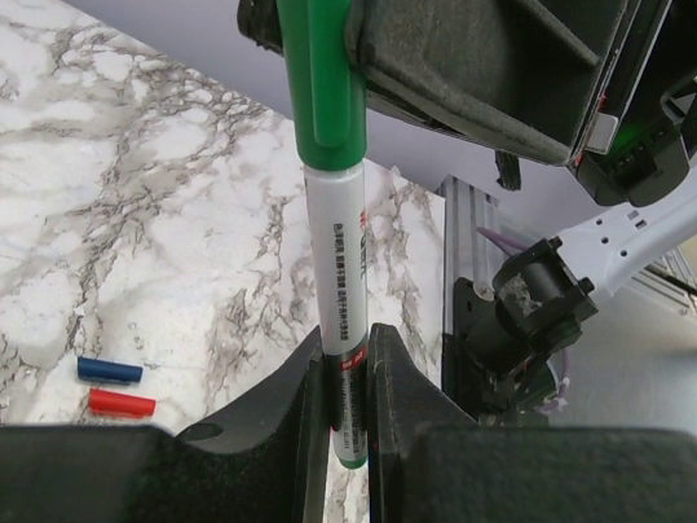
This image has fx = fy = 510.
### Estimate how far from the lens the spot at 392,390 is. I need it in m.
0.093 meters

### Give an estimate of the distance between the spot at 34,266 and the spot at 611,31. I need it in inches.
15.9 inches

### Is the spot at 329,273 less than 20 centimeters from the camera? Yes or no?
yes

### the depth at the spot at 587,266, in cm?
41.5 centimeters

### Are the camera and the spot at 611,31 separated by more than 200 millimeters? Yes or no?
no

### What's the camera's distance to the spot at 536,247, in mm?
440 millimeters

